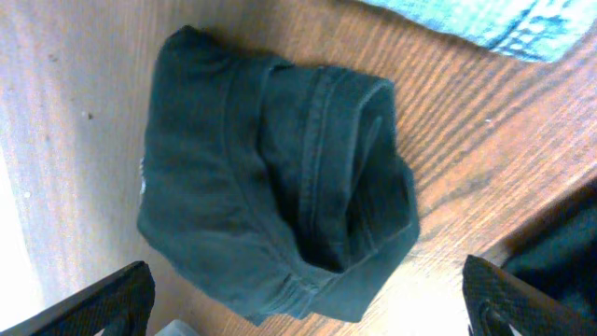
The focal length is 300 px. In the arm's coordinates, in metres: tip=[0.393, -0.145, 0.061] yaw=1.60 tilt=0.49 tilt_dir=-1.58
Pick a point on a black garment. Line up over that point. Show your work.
Black garment: pixel (278, 218)
Where the gripper would land: (337, 220)
Error right in the picture ≈ -0.027 m
Error up in the picture ≈ -0.005 m
Picture right, in the arm's axes = (cos(yaw), sin(yaw)) = (cos(1.60), sin(1.60)) = (-0.029, 1.000)
Picture up, in the arm's axes = (-sin(yaw), cos(yaw)) = (-1.000, -0.029)
Move = error right × picture right + error up × picture up = -0.027 × (-0.029, 1.000) + (-0.005) × (-1.000, -0.029) = (0.006, -0.027) m
Goal = tip + move = (0.393, -0.145) + (0.006, -0.027) = (0.399, -0.172) m
Length of the move = √(0.006² + (-0.027)²) = 0.028 m
Lined up before the move (within 0.02 m)? 0.028 ≥ 0.02, so no
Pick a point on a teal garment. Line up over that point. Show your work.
Teal garment: pixel (529, 29)
Where the gripper would land: (337, 220)
Error right in the picture ≈ 0.047 m
Error up in the picture ≈ 0.072 m
Picture right, in the arm's axes = (cos(yaw), sin(yaw)) = (cos(1.60), sin(1.60)) = (-0.029, 1.000)
Picture up, in the arm's axes = (-sin(yaw), cos(yaw)) = (-1.000, -0.029)
Move = error right × picture right + error up × picture up = 0.047 × (-0.029, 1.000) + 0.072 × (-1.000, -0.029) = (-0.073, 0.045) m
Goal = tip + move = (0.393, -0.145) + (-0.073, 0.045) = (0.320, -0.100) m
Length of the move = √((-0.073)² + 0.045²) = 0.086 m
Lined up before the move (within 0.02 m)? 0.086 ≥ 0.02, so no
